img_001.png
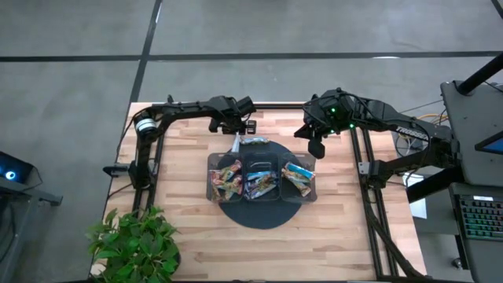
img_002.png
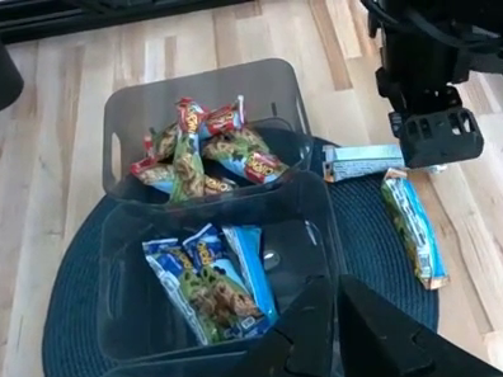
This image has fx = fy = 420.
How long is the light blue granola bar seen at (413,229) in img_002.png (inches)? 5.0 in
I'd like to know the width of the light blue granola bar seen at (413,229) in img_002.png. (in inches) 1.2 in
